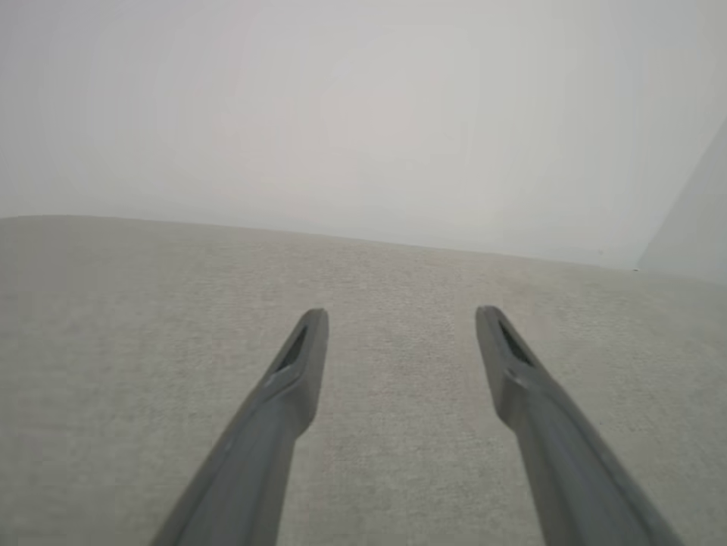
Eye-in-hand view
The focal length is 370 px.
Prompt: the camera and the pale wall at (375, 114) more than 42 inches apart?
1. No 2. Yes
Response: 1

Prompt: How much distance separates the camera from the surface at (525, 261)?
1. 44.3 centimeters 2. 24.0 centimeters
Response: 1

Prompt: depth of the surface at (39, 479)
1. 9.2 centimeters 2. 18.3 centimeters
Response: 2

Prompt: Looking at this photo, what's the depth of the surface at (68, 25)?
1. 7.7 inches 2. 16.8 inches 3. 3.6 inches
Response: 2

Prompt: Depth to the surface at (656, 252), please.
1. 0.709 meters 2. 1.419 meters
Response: 1

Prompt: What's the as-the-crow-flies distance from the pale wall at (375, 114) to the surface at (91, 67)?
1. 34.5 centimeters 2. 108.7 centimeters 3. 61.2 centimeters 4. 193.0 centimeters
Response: 1

